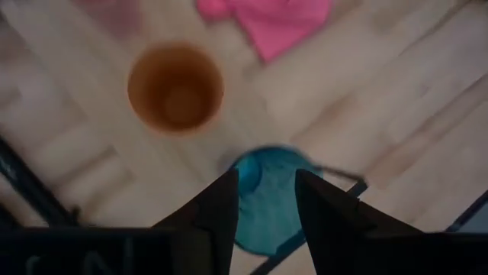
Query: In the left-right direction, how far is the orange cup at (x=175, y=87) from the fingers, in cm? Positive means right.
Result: -10.5
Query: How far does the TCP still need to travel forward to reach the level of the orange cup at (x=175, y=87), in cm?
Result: 23.9
